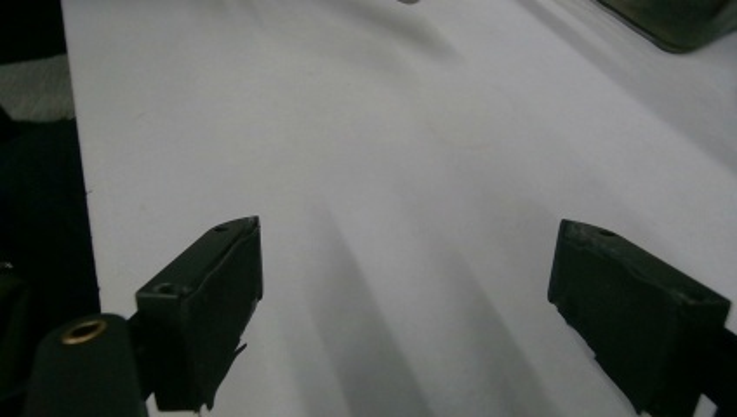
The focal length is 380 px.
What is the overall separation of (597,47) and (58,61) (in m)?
1.414

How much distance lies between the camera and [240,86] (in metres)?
0.190

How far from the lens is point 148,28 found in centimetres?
22.4

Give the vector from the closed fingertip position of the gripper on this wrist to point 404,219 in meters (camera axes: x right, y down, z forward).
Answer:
(0.005, -0.005, 0.029)

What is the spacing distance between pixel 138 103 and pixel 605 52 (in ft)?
0.750

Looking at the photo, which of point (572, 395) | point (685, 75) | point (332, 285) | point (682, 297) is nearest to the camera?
point (682, 297)

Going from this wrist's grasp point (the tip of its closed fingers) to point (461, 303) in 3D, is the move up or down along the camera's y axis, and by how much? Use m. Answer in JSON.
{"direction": "down", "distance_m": 0.022}

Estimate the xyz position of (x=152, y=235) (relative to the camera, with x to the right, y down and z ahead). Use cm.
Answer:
(-8.7, 1.0, 15.2)

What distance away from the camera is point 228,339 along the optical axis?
0.248 ft

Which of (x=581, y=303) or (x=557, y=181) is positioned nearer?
(x=581, y=303)

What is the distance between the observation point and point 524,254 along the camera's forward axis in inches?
5.11

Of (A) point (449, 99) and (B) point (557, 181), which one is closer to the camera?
(B) point (557, 181)

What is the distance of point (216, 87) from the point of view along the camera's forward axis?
7.52 inches

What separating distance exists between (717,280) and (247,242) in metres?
0.142

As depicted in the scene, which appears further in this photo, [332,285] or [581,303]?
[332,285]

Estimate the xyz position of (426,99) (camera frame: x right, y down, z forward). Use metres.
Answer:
(0.027, -0.050, 0.170)

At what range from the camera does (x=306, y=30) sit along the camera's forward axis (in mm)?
205

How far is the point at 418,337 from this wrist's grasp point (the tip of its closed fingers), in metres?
0.035

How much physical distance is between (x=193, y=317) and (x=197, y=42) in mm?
198

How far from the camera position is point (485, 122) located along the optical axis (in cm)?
16.0

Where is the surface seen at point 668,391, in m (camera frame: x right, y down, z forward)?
(0.052, 0.031, 0.065)

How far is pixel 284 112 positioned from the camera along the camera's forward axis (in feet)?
0.581

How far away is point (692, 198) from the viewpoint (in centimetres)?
13.2

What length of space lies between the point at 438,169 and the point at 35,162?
302 millimetres

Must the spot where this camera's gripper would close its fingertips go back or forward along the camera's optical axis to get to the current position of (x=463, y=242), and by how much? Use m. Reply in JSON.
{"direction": "forward", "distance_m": 0.022}

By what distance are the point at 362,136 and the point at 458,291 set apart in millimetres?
77

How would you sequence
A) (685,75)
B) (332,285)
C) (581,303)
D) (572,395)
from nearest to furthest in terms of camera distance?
1. (581,303)
2. (572,395)
3. (332,285)
4. (685,75)
